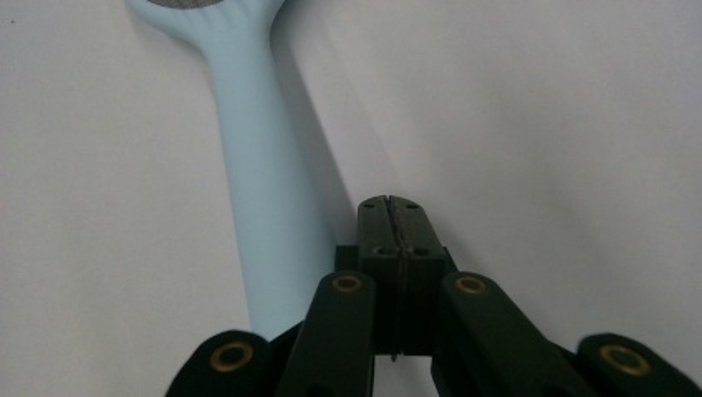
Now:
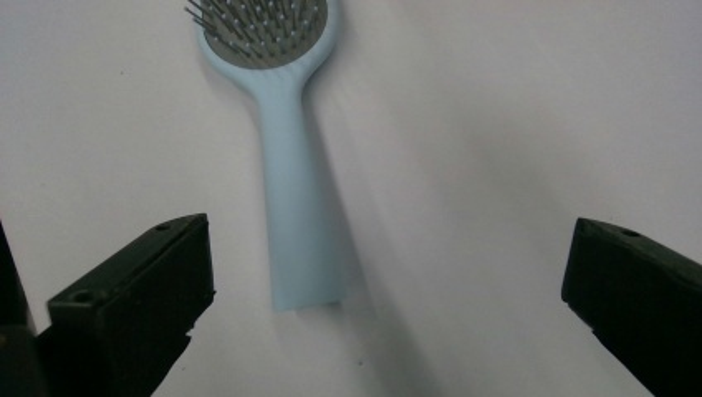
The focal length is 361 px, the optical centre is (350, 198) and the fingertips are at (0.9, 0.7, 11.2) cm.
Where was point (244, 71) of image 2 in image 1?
[174, 13]
